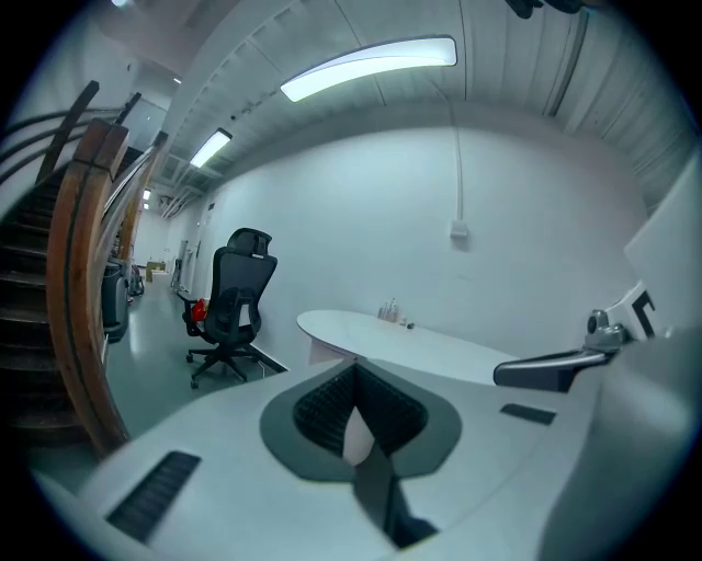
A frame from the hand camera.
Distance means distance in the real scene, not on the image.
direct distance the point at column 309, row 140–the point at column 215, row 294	170.9 centimeters
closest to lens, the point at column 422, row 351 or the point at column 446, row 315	the point at column 422, row 351
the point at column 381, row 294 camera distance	98.5 centimeters
